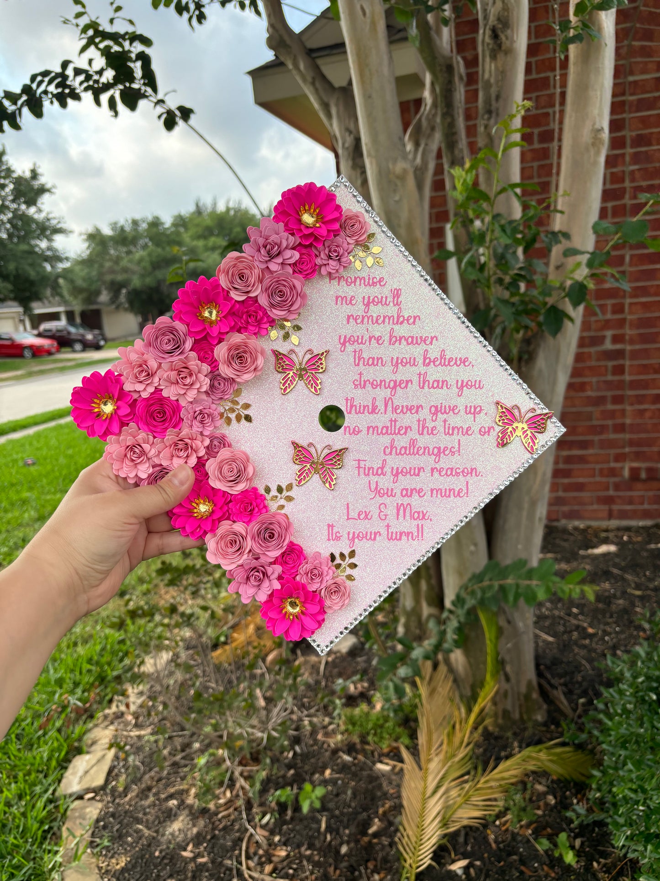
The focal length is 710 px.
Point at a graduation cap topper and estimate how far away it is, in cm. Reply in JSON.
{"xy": [282, 396], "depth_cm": 48.8}
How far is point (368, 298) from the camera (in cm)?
49.1
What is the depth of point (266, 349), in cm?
48.7
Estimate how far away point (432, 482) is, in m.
0.500
